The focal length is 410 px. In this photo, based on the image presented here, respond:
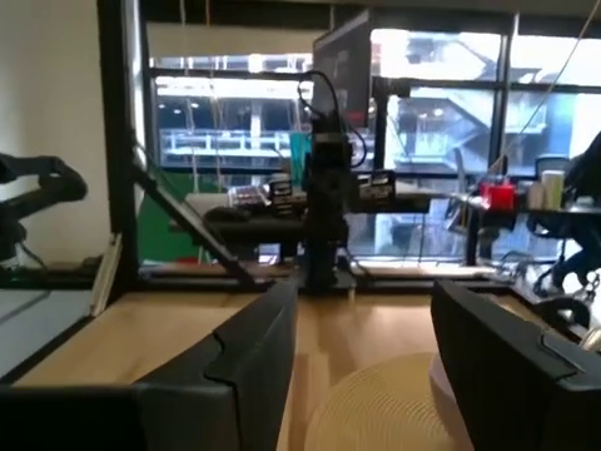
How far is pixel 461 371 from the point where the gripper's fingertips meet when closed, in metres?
0.030

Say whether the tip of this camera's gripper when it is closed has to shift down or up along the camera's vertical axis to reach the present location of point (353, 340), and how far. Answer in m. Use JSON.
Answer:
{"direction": "down", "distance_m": 0.145}

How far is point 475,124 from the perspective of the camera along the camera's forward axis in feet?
11.501

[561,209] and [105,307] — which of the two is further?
[561,209]

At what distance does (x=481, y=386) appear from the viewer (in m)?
0.077

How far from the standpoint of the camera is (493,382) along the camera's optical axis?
7.2cm

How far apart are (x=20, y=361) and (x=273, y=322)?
57.3 centimetres

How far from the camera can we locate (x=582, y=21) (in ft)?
10.898

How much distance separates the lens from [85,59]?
303.7 centimetres

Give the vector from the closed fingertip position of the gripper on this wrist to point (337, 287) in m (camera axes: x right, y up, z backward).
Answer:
(0.049, -0.093, -0.625)

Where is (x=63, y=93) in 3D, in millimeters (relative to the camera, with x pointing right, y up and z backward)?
(-1703, 952, -3055)

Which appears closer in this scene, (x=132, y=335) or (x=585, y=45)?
(x=132, y=335)

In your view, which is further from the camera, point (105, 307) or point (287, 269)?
point (287, 269)

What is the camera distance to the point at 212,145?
11.499 feet

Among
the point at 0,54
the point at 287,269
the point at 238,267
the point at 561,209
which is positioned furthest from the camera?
the point at 0,54

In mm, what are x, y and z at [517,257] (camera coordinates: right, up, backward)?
(1744, -257, -3134)

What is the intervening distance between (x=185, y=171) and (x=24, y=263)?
283.1 centimetres

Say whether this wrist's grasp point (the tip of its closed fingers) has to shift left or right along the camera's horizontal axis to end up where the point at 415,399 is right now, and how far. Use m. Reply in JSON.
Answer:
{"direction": "right", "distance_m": 0.107}

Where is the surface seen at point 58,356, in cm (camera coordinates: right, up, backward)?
(-30.3, -16.5, -53.3)

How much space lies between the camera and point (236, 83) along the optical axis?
133.95 inches

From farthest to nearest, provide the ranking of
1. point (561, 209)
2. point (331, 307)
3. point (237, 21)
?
point (237, 21) → point (561, 209) → point (331, 307)

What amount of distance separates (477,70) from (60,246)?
3741 mm

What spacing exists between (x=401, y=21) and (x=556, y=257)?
233.2cm

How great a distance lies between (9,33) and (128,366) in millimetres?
3248

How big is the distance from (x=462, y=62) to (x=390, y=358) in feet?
11.715

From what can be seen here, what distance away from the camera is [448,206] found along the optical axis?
3245 mm

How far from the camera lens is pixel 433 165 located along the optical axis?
3562mm
